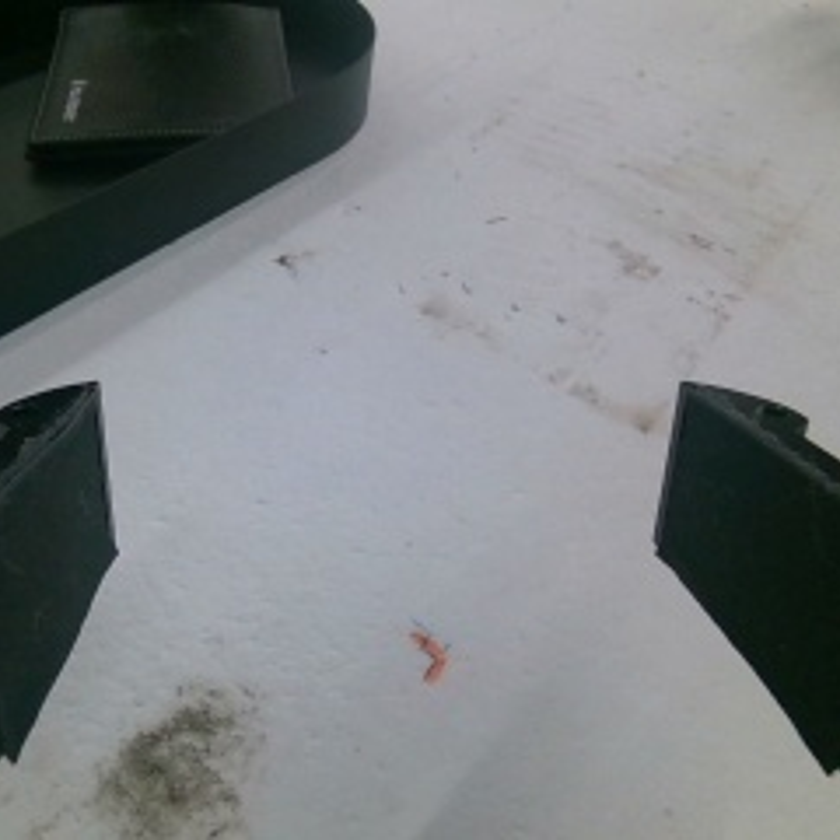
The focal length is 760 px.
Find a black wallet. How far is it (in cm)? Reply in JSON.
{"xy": [166, 68], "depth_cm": 30.5}
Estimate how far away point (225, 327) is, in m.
0.225
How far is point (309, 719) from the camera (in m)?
0.148
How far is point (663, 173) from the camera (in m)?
0.301
